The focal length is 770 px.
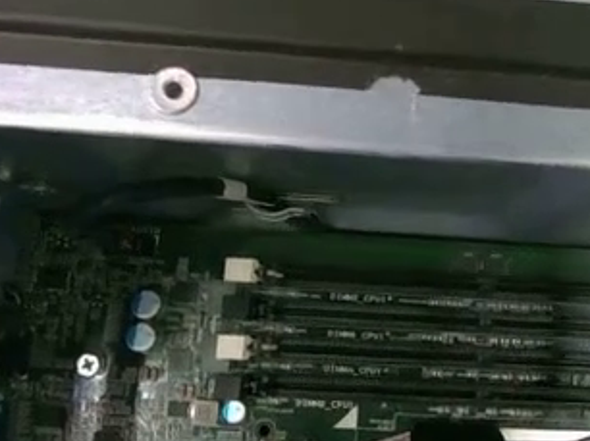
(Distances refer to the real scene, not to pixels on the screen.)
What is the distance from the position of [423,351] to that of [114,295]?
0.091m

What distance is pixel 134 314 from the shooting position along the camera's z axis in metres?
0.229

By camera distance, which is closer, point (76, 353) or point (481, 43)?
point (481, 43)

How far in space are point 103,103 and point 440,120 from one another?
3.5 centimetres

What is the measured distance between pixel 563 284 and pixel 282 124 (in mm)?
167

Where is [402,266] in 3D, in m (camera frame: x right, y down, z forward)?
(0.032, 0.014, 0.228)

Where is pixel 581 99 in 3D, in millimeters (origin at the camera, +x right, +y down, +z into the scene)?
(31, -13, 80)

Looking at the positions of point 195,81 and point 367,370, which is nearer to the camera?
point 195,81

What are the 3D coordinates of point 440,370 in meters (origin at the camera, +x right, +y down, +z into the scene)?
(0.043, 0.044, 0.223)

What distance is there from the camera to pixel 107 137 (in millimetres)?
86

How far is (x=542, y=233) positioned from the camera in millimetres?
206

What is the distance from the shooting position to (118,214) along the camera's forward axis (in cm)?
21.8

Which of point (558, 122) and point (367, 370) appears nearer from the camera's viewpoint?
point (558, 122)

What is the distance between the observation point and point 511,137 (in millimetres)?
80

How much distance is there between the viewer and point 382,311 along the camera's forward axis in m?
0.226

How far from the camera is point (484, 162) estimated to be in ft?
0.263

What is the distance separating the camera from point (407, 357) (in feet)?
0.736

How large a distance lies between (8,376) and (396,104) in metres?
0.184

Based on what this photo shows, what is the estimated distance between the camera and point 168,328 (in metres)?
0.230

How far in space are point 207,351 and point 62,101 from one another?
0.507ft

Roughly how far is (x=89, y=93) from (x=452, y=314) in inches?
6.42
